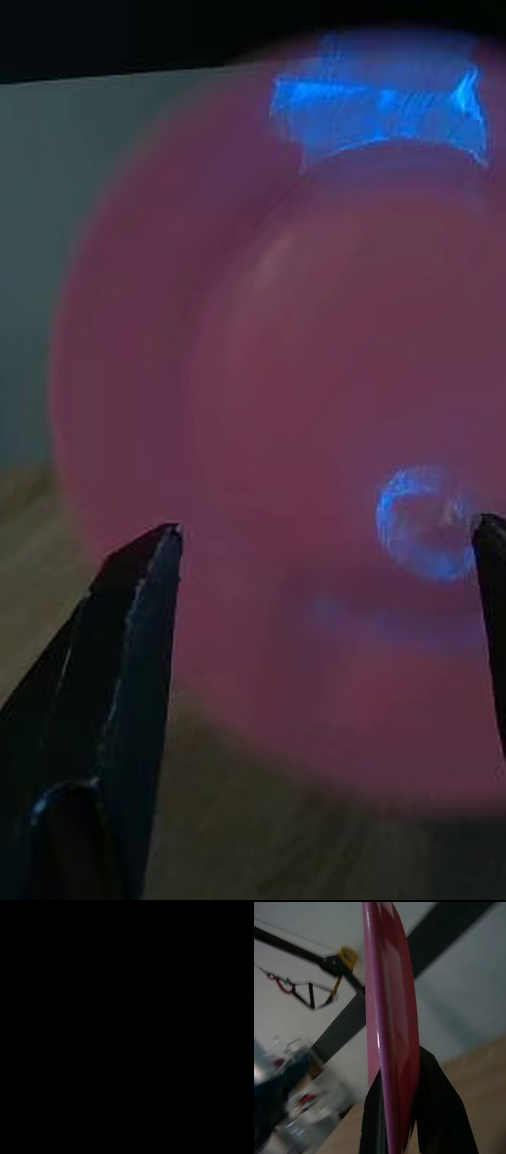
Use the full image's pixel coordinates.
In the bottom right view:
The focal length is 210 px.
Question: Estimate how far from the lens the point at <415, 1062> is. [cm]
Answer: 7.2 cm

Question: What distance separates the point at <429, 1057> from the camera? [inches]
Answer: 3.3 in

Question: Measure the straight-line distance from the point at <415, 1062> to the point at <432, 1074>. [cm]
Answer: 0.8 cm

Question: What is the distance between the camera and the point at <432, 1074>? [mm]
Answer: 74 mm

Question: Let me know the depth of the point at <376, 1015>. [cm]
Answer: 6.0 cm

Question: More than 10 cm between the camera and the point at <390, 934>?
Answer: nope

